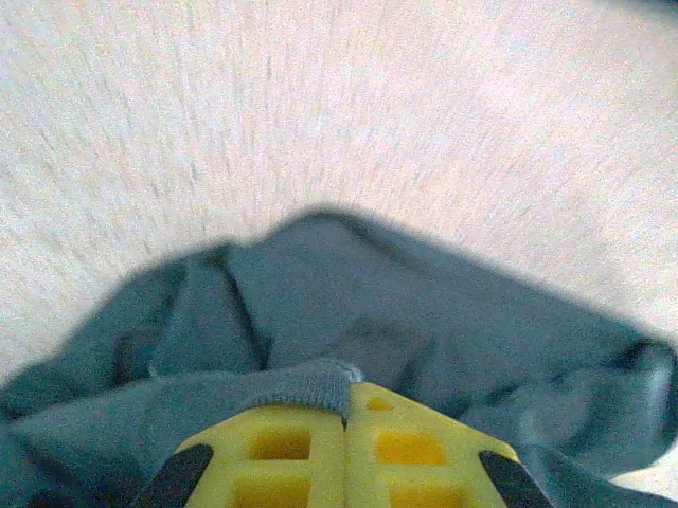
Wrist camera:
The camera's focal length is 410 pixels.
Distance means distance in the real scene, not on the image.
The distance separating the spot at pixel (416, 443) and the spot at pixel (305, 164) is roughly 24.7 centimetres.
The spot at pixel (430, 261) sits 30.9 centimetres from the camera.
From the viewpoint, the spot at pixel (215, 224) is farther than the spot at pixel (73, 488) by approximately 9.2 centimetres.
The scene depth at the spot at pixel (494, 452) is 6.2 centimetres.
The distance from the camera to the spot at pixel (376, 31) exceeds that to the spot at pixel (305, 164) by 5.2 centimetres.
